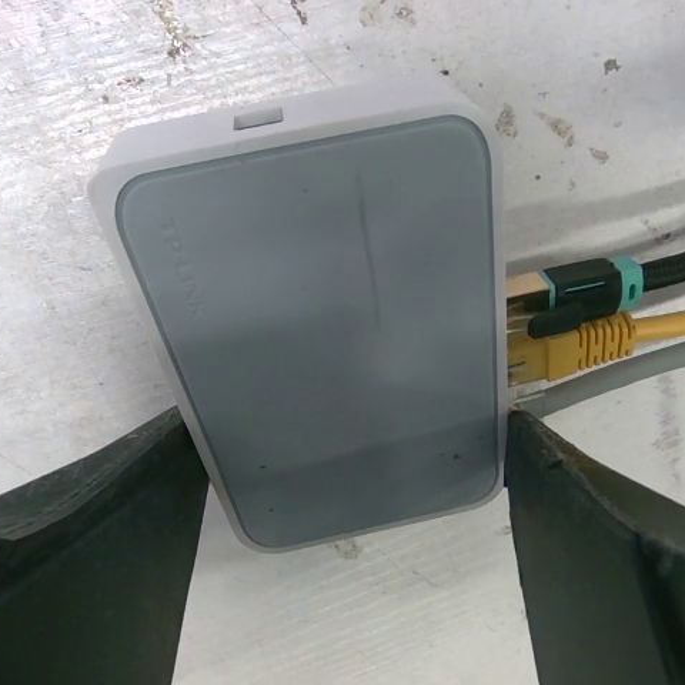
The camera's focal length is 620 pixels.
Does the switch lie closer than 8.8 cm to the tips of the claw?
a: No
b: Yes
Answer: b: Yes
